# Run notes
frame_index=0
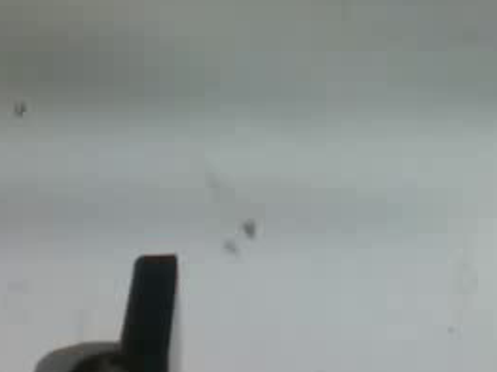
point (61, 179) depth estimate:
510 mm
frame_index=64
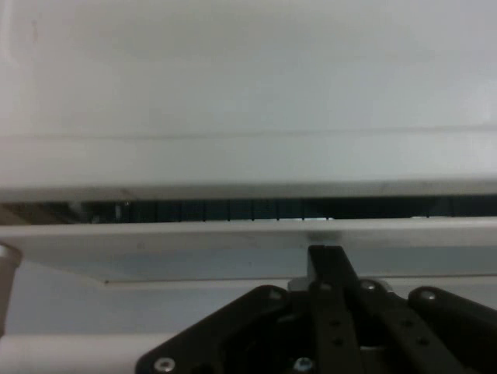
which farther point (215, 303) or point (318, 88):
point (215, 303)
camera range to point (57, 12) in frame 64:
202 mm
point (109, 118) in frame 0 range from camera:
520 mm
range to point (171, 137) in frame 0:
518 mm
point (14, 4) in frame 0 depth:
539 mm
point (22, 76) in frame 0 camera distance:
526 mm
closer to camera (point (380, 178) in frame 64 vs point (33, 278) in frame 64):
point (380, 178) in frame 64
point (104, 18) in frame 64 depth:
200 mm
